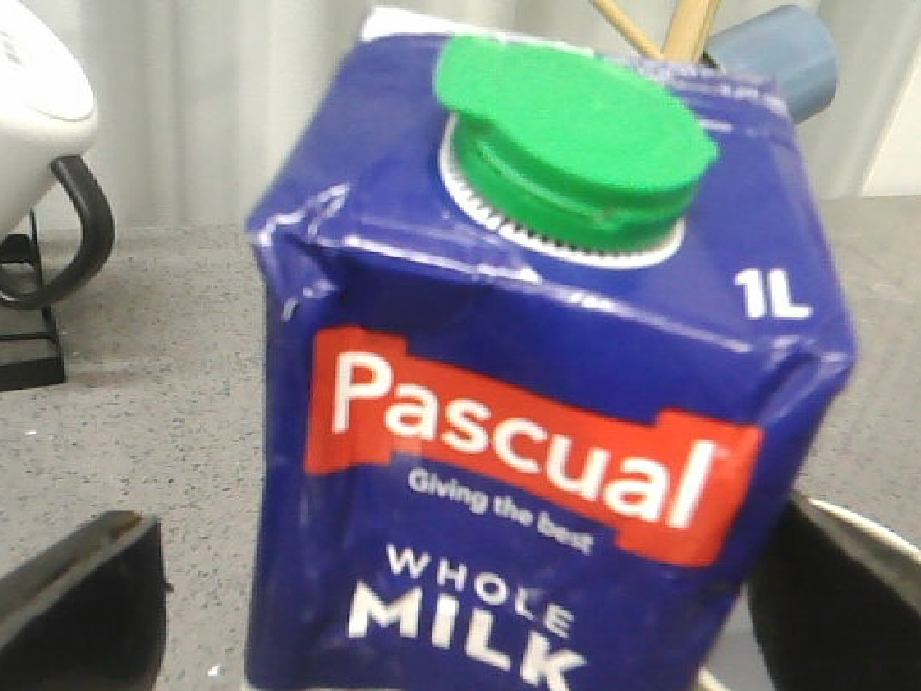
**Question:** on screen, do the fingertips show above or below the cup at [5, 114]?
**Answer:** below

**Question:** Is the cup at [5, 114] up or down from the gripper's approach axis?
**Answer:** up

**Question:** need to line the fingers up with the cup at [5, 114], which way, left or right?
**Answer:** left

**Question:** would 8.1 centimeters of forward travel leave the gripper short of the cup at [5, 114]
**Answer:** yes

